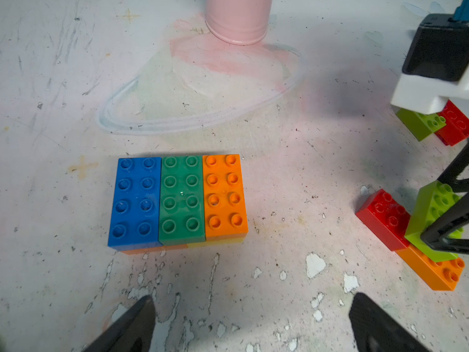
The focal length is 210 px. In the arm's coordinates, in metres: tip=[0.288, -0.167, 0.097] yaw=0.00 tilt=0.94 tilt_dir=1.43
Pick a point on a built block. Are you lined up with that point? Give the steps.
Built block: at (440, 274)
Where the gripper would land if it went straight down: (233, 293)
Error right in the picture ≈ 0.183 m
Error up in the picture ≈ 0.012 m
Picture right, in the arm's axes = (cos(yaw), sin(yaw)) = (cos(0.00), sin(0.00)) = (1.000, 0.000)
Picture up, in the arm's axes = (-sin(yaw), cos(yaw)) = (0.000, 1.000)
Move = error right × picture right + error up × picture up = 0.183 × (1.000, 0.000) + 0.012 × (0.000, 1.000) = (0.183, 0.012) m
Goal = tip + move = (0.288, -0.167) + (0.183, 0.012) = (0.471, -0.155) m
Length of the move = √(0.183² + 0.012²) = 0.183 m
Lined up (within 0.02 m)? 0.183 ≥ 0.02, so no
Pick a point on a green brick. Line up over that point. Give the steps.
Green brick: at (181, 190)
Where the gripper would land if it went straight down: (233, 293)
Error right in the picture ≈ -0.046 m
Error up in the picture ≈ 0.066 m
Picture right, in the arm's axes = (cos(yaw), sin(yaw)) = (cos(0.00), sin(0.00)) = (1.000, 0.000)
Picture up, in the arm's axes = (-sin(yaw), cos(yaw)) = (0.000, 1.000)
Move = error right × picture right + error up × picture up = -0.046 × (1.000, 0.000) + 0.066 × (0.000, 1.000) = (-0.046, 0.066) m
Goal = tip + move = (0.288, -0.167) + (-0.046, 0.066) = (0.242, -0.101) m
Length of the move = √((-0.046)² + 0.066²) = 0.080 m
Lined up already (within 0.02 m)? 0.080 ≥ 0.02, so no
